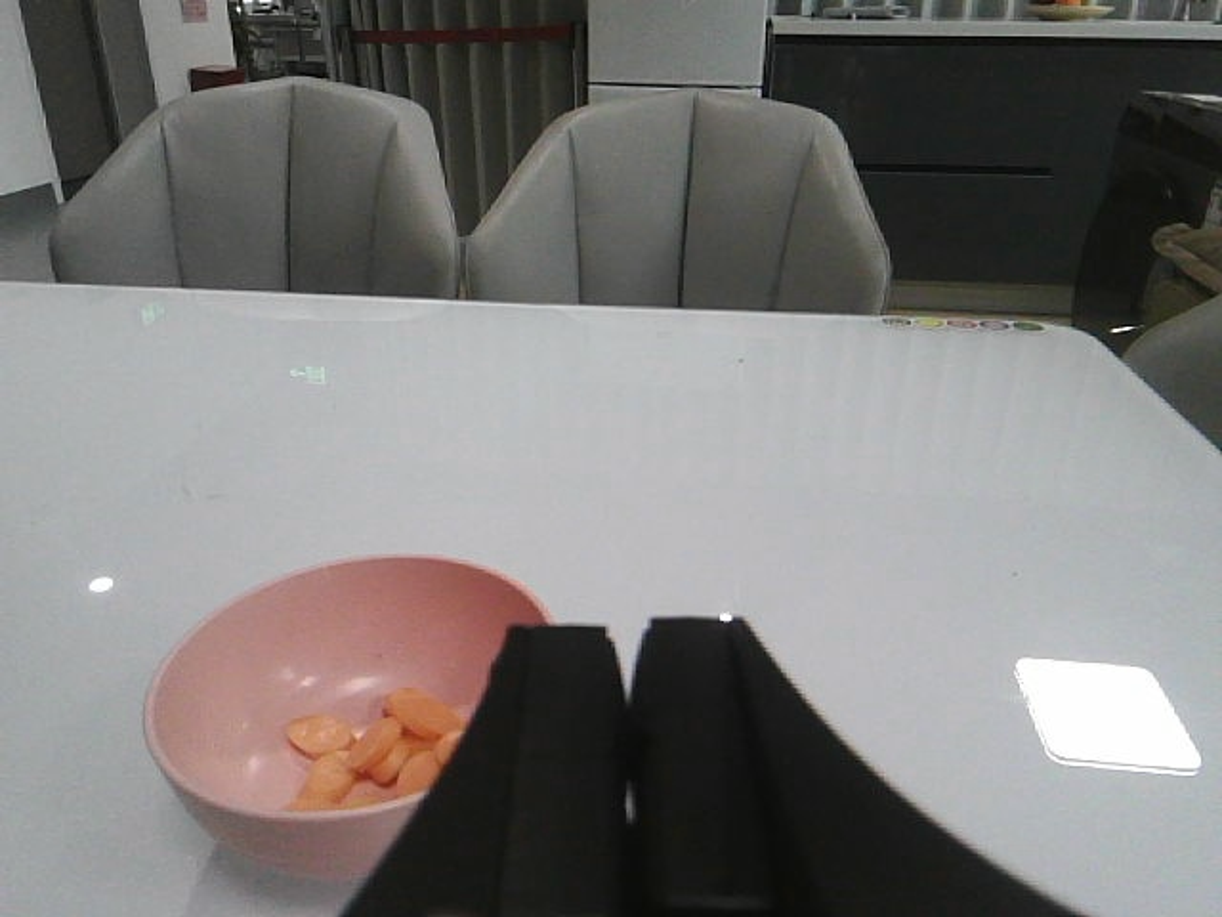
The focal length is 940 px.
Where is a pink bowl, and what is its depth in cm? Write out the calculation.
Position in the image: (337, 635)
Opposite edges: (217, 837), (415, 556)
Span in the image = sqrt((415 - 217)**2 + (837 - 556)**2) = 344 px
True span ~ 12.6 cm
Distance from the camera = focal length * true span / span in the image = 940 * 12.6 / 344 = 34.4 cm
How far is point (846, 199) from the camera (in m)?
1.033
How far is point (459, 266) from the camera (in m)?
1.086
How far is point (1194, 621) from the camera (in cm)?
44.4
